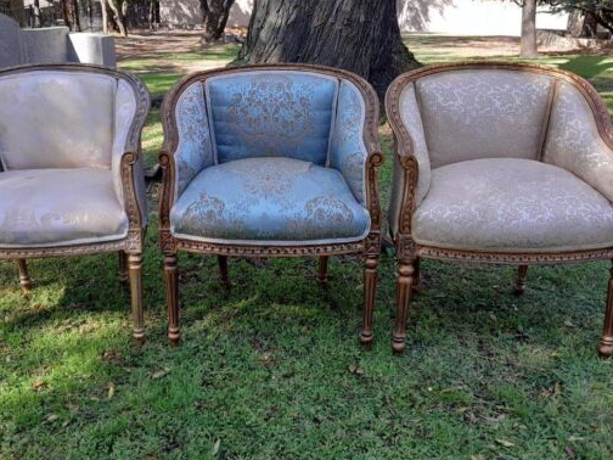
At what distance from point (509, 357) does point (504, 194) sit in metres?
0.68

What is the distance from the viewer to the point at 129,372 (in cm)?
257

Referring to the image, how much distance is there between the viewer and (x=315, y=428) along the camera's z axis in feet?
7.54

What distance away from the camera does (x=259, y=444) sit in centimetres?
221

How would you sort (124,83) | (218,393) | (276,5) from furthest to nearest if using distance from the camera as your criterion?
(276,5)
(124,83)
(218,393)

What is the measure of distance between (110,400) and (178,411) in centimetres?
27

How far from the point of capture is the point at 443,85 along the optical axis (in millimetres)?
3020

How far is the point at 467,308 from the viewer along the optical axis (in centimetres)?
317

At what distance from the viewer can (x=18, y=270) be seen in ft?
11.0

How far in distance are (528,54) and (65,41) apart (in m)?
11.9

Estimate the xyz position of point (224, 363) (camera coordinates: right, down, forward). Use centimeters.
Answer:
(-33, 53, 267)

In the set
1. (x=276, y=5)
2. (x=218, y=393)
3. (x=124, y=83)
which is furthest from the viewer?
(x=276, y=5)

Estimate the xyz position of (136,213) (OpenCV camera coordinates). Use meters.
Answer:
(-0.67, -0.06, 2.58)

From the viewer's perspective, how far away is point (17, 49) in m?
6.81

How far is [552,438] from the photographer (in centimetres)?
230

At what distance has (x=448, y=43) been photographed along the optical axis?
2187 centimetres

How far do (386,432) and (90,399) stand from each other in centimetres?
106

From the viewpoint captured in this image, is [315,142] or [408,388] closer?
[408,388]

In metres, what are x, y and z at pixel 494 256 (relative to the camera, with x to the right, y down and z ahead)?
(0.70, 0.10, 2.56)

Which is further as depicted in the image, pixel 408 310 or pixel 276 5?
pixel 276 5

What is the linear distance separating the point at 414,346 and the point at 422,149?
0.82 metres

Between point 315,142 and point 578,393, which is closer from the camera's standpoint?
point 578,393

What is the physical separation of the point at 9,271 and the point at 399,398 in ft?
7.03
